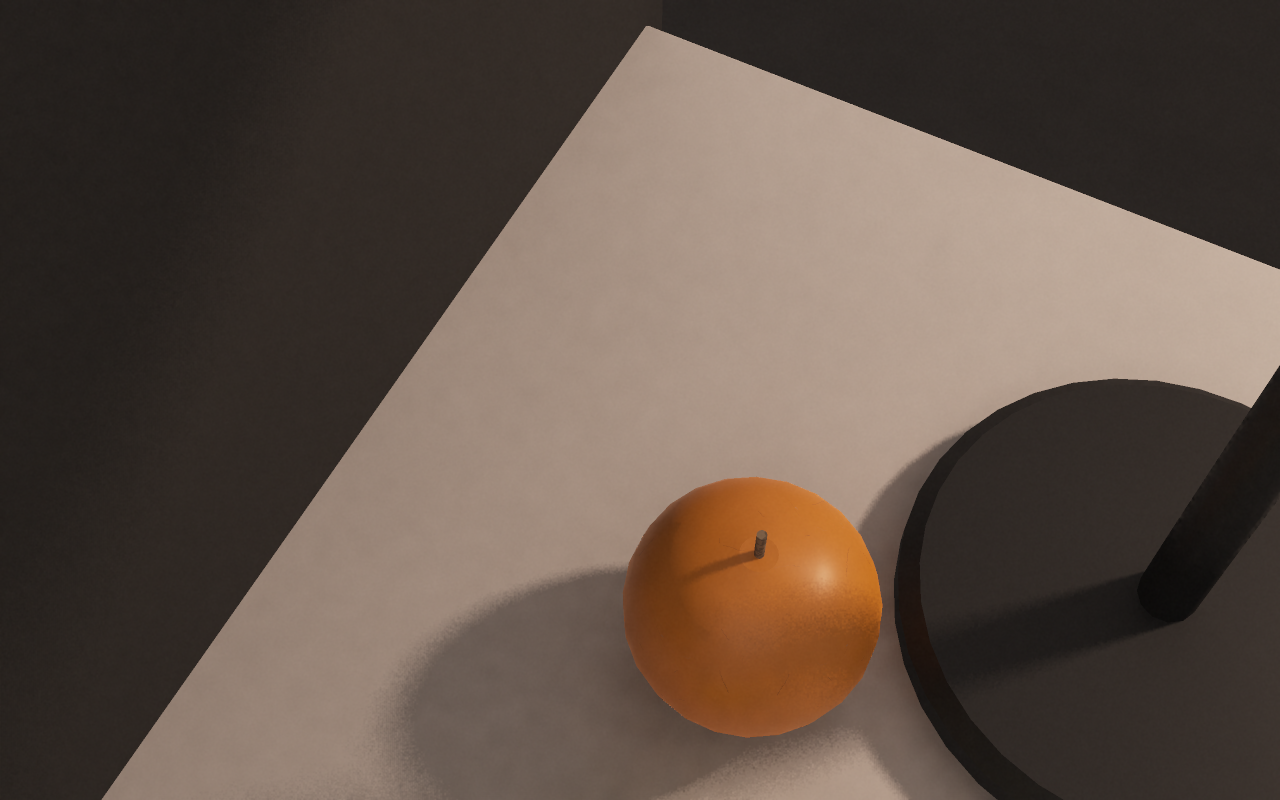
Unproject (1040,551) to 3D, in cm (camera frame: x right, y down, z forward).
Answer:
(10.6, 4.0, 42.7)

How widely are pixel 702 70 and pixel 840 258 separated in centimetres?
8.7

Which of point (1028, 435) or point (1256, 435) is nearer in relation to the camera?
point (1256, 435)

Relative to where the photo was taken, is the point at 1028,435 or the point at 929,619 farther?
the point at 1028,435

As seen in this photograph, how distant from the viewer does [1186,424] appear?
44.7 cm

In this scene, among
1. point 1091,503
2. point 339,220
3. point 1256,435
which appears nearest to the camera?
point 1256,435

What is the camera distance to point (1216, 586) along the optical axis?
1.383ft

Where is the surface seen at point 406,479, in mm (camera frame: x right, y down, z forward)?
(-66, 23, 458)

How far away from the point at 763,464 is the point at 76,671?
19.2 cm

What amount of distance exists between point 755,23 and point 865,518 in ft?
3.791

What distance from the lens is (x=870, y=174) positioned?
51.5cm

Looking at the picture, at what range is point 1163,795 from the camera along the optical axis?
39.3 centimetres

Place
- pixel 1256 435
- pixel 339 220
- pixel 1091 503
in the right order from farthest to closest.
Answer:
pixel 1091 503 → pixel 339 220 → pixel 1256 435

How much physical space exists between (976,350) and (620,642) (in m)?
0.140

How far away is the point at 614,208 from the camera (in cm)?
50.7

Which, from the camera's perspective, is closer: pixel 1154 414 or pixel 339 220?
pixel 339 220

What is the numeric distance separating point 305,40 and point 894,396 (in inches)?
8.11

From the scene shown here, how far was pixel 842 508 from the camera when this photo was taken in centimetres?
45.3

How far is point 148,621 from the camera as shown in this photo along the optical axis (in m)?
0.394

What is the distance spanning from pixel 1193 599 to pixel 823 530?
98 mm

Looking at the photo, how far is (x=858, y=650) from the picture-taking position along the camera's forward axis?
38.6 cm

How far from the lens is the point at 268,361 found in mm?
396

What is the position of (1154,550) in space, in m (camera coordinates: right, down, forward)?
(0.136, 0.040, 0.427)
